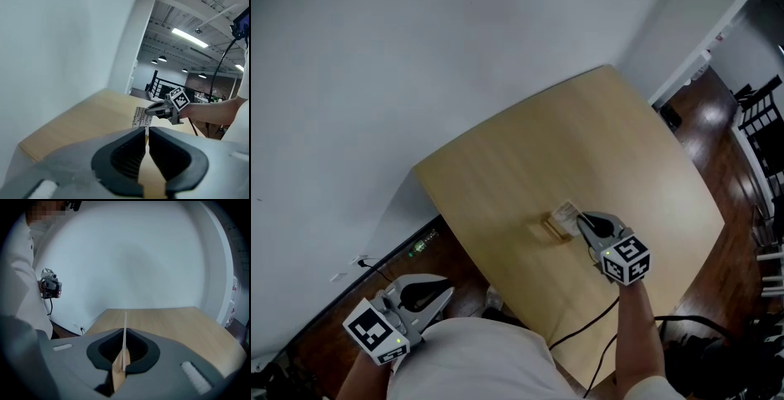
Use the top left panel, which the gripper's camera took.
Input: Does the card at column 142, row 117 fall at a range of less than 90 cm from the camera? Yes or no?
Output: Yes
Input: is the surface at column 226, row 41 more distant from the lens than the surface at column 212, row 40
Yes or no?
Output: No
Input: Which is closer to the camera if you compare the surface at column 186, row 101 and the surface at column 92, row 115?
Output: surface at column 186, row 101
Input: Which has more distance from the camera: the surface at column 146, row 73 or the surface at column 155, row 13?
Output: surface at column 146, row 73
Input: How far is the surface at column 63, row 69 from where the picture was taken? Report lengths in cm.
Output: 40.7
